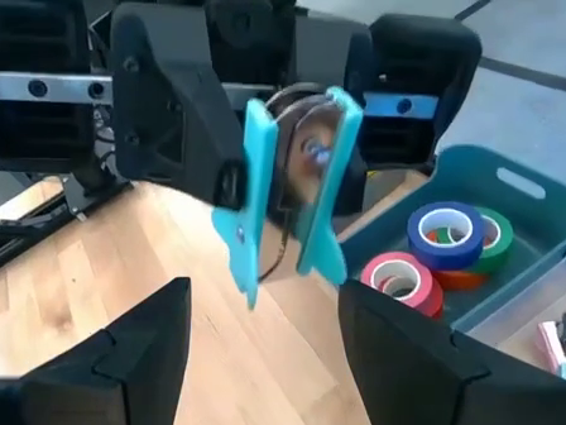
State the distance between the gripper fingertips and the teal bin @ (478, 178). I need it in centimetres.
39.9cm.
State the distance between the gripper fingertips and the purple-blue tape roll @ (452, 215). I need it in centimetres.
32.1cm.
